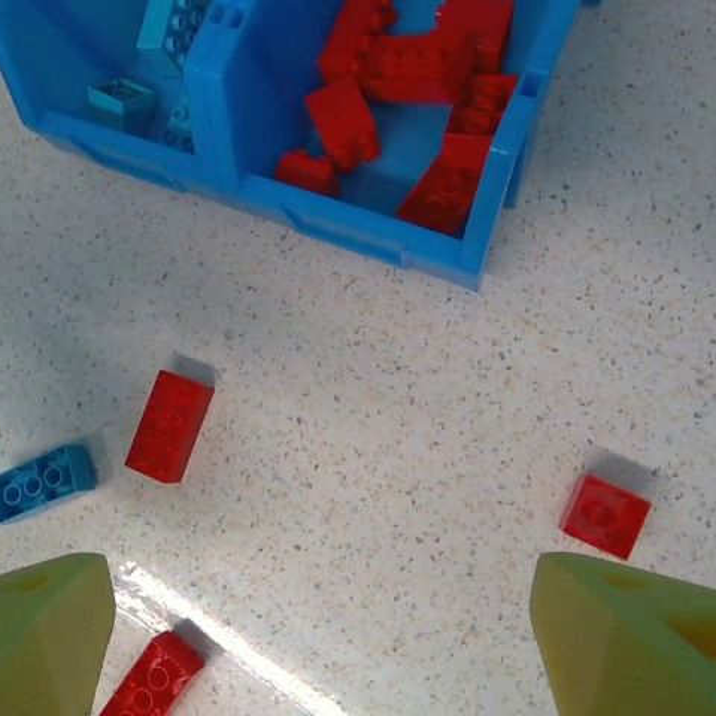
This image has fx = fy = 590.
**The small square red lego at [606, 515] stays where it is. Does the long red lego at [179, 402] need to be moved left or right to reach it?**
right

**For the blue bin at [252, 70] to end up at the small square red lego at [606, 515], does it shift right or left?**
right

**Picture-wise, is the blue bin at [252, 70] up or down from the long red lego at [179, 402]?**
up

**Would the fingertips move past the small square red lego at [606, 515] with the gripper advancing 2.8 inches? Answer yes or no.**
no

**Which direction in the image, down or up, should the blue bin at [252, 70] be moved toward the small square red lego at [606, 515]?**
down

**If the gripper moves 5.9 inches forward, will its fingertips undershoot the long red lego at [179, 402]? Answer yes or no.**
yes

**After a forward step of 8 inches, would the gripper's fingertips sit short of the blue bin at [252, 70]? Answer yes or no.**
yes

